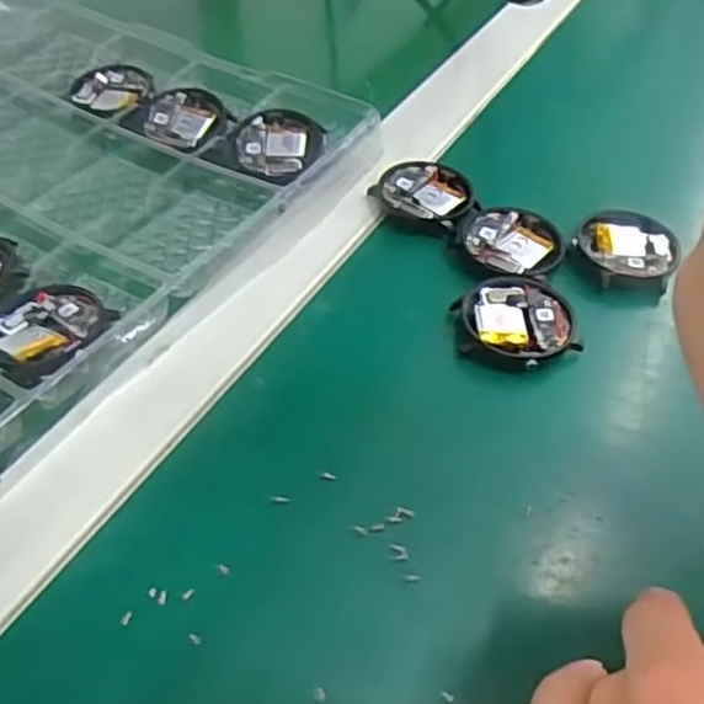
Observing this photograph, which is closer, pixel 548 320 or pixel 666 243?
pixel 548 320

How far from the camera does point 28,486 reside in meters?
0.245

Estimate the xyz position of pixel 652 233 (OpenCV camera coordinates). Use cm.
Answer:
(13.7, -5.4, 33.6)

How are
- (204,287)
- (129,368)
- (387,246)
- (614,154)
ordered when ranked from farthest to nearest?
(614,154) > (387,246) > (204,287) > (129,368)

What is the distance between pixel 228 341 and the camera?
11.73 inches

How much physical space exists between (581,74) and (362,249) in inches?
18.01

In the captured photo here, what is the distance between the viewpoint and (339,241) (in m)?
0.336

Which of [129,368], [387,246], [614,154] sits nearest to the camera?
[129,368]

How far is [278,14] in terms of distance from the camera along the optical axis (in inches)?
40.07

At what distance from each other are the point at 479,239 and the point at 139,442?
0.551ft

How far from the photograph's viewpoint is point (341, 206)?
35.0 centimetres

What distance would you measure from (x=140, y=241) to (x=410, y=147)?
0.150 metres

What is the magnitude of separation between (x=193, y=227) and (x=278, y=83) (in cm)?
10.1

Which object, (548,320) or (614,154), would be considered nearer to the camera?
(548,320)

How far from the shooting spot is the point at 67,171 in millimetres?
373

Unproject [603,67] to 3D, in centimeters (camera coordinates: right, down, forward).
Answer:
(23.1, -26.1, 67.6)

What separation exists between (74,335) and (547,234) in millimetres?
207

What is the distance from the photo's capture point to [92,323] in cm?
28.4

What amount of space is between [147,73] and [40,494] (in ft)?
0.911

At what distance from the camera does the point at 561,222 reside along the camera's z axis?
796 millimetres

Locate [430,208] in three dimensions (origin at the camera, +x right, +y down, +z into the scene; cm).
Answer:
(3.6, -6.6, 34.1)

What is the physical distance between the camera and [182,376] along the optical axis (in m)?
0.283

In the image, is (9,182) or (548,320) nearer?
(548,320)
